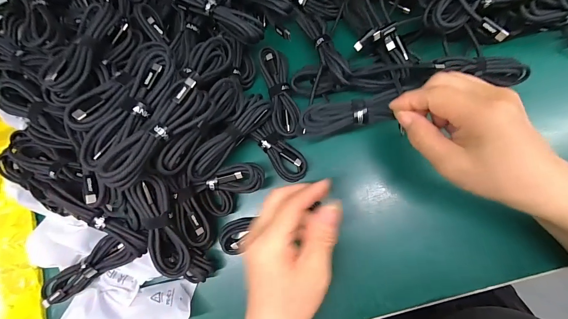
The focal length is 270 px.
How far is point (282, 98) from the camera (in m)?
0.31
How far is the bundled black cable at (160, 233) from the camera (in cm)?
26.0
